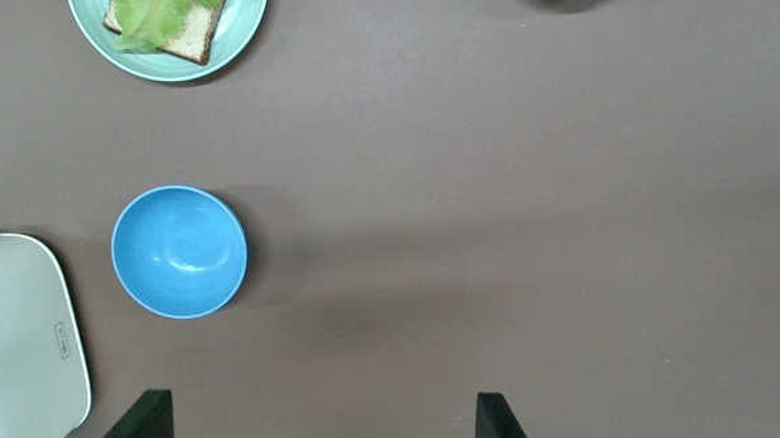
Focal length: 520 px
Is the toaster at (8, 368) sitting left or right of the fingertips? Tell me briefly. My answer: left.
So how far away from us is the toaster at (8, 368) in this picture? Answer in a sentence. I'd say 45.9 cm.
